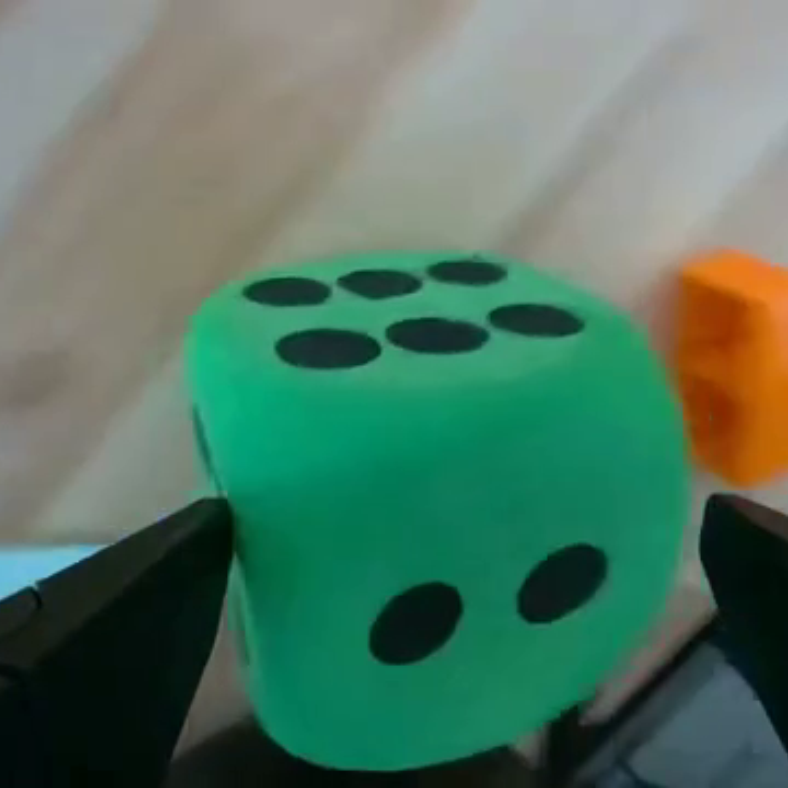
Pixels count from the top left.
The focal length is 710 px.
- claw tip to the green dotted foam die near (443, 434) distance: 1.9 cm
